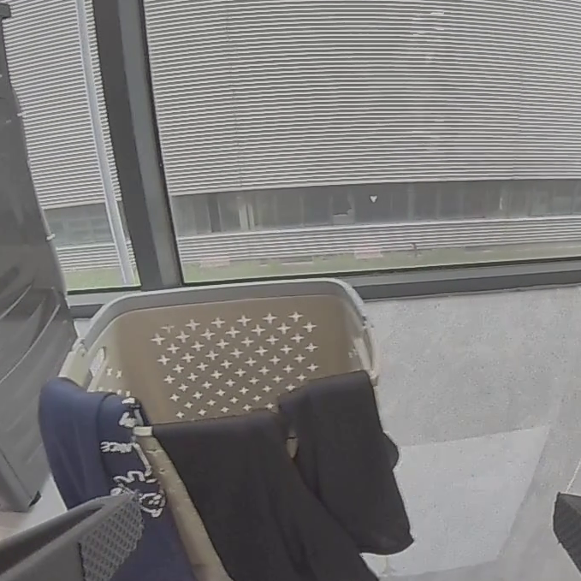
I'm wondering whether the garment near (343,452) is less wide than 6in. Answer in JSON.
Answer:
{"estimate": true}
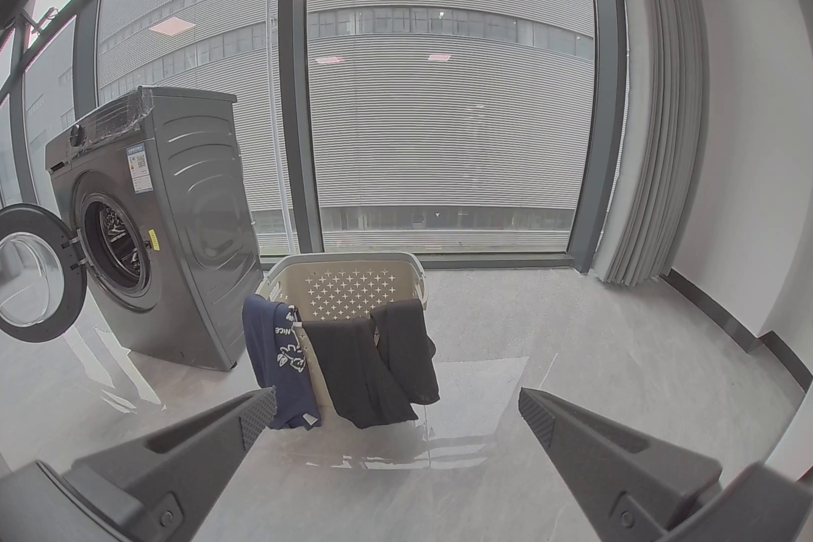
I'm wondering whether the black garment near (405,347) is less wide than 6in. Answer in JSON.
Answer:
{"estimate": true}
